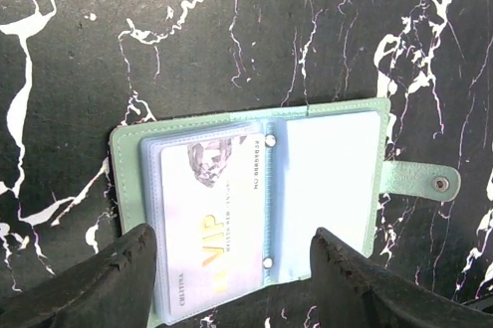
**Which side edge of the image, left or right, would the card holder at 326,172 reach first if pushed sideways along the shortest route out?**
right

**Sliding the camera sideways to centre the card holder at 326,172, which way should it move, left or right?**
right

